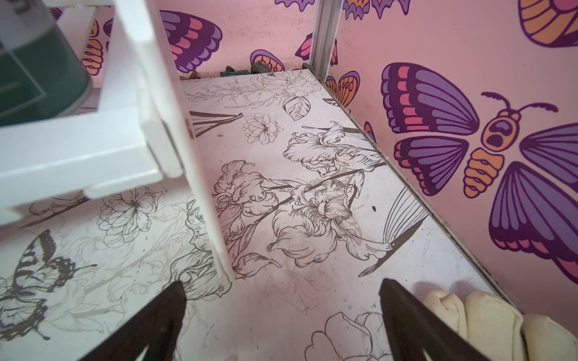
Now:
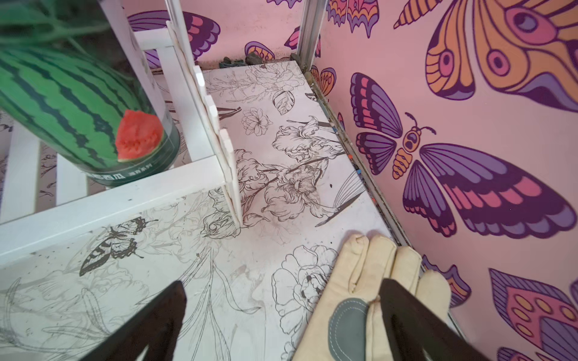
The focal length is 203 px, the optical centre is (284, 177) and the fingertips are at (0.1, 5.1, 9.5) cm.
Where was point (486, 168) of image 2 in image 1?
out of view
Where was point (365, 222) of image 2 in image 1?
[442, 267]
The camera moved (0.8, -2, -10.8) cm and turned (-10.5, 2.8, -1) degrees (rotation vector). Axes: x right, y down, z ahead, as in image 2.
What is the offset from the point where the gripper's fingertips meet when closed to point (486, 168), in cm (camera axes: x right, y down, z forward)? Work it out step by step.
Same point in image 1: out of view, so can't triangulate
Depth ≈ 22.3 cm
Right of the camera = (x − centre x) × depth ÷ focal length = (486 − 284) × 22.3 ÷ 203 = 22.2 cm
Down from the camera = (y − centre y) × depth ÷ focal length = (168 − 177) × 22.3 ÷ 203 = -1.0 cm
From the fingertips = (right, down, depth) − fingertips = (22.2, -1.0, 22.3) − (0.1, 5.1, 9.5) = (22.1, -6.1, 12.8) cm
Would closing now pinch that exact spot? no
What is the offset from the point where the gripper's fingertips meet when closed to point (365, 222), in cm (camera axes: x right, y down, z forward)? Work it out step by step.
Same point in image 1: (442, 267)
Lens distortion: small
Corrected for the turn = (442, 267) rotated by (10.5, -2.8, 1) degrees = (417, 226)
Disparity in x = 417 − 365 = 52 px
Pixels from centre = 417 − 284 = 133 px
Depth = (focal length × move right − pixels from centre × move ahead) ÷ disparity = (203 × 0.8 − 133 × (-10.8)) ÷ 52 = (162.4 − (-1436.4)) ÷ 52 = 1598.8 ÷ 52 = 30.7 cm
Right of the camera ≈ 12.4 cm
Down from the camera ≈ 6.3 cm
From the fingertips = (right, down, depth) − fingertips = (12.4, 6.3, 30.7) − (0.1, 5.1, 9.5) = (12.3, 1.2, 21.2) cm
Would closing now pinch that exact spot? no
